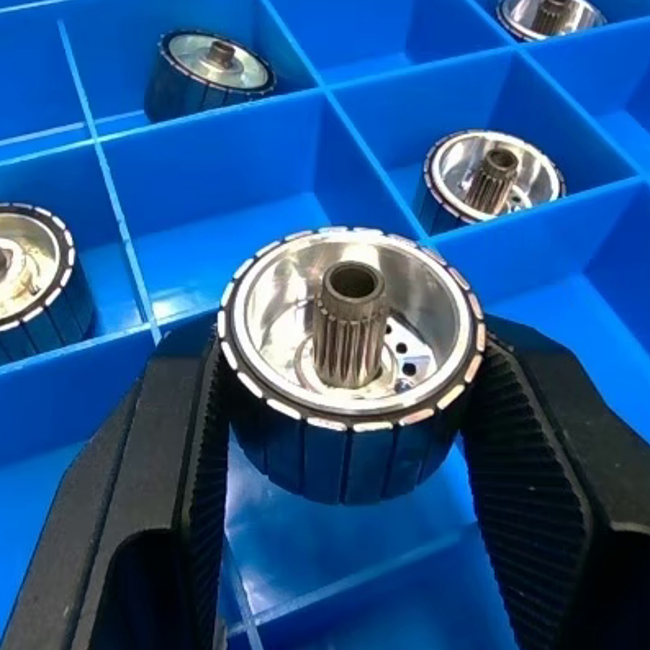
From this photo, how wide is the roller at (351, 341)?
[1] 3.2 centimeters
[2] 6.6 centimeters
1
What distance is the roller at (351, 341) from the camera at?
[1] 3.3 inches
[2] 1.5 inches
1
